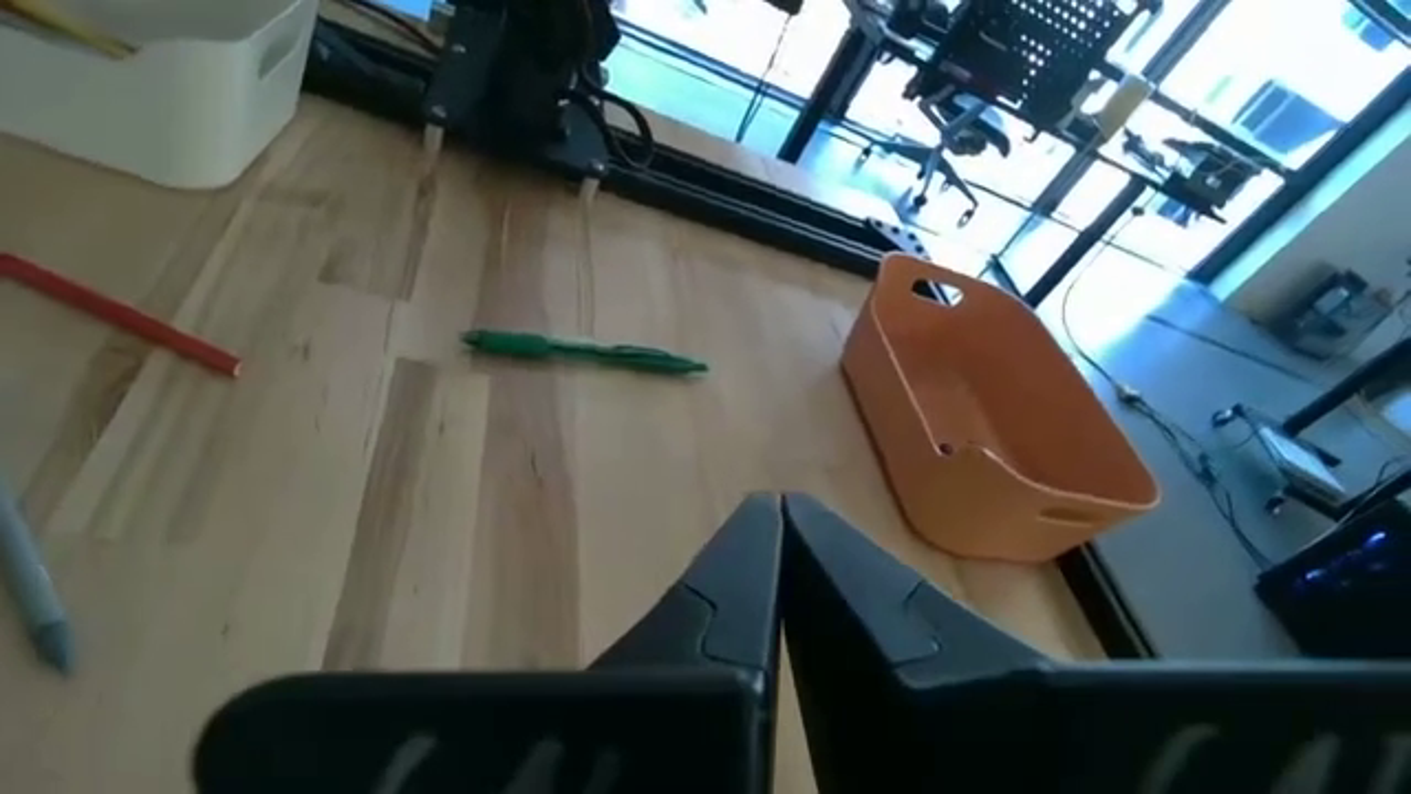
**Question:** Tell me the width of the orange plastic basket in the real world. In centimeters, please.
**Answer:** Approx. 20.7cm

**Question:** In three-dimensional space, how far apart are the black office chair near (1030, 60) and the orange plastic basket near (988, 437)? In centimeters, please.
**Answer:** Approx. 206.8cm

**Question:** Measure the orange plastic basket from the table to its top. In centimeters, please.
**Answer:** Approx. 7.5cm

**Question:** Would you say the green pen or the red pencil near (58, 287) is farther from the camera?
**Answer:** The green pen

